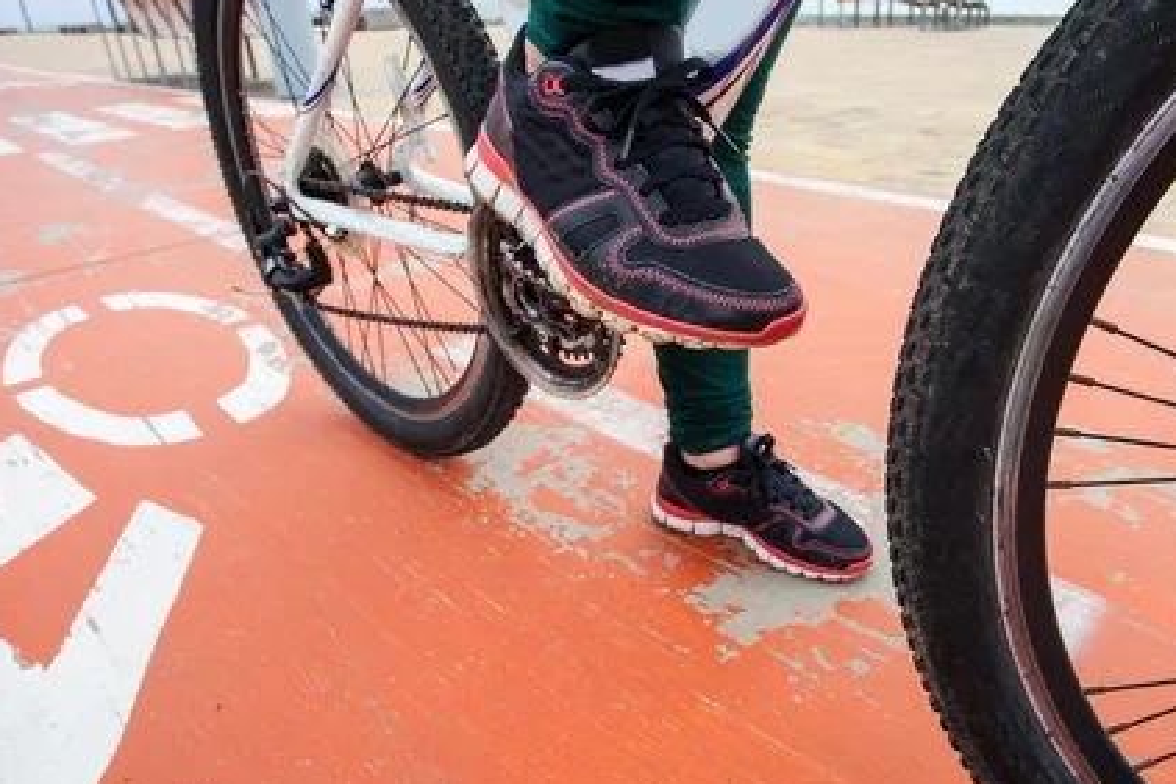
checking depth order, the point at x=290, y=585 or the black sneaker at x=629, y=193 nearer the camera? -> The black sneaker at x=629, y=193.
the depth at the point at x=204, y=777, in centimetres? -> 72 centimetres.
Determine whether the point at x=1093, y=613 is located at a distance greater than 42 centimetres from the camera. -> Yep.
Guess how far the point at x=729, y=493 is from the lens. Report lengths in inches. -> 36 inches.
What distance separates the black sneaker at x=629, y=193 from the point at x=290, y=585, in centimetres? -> 48 centimetres.
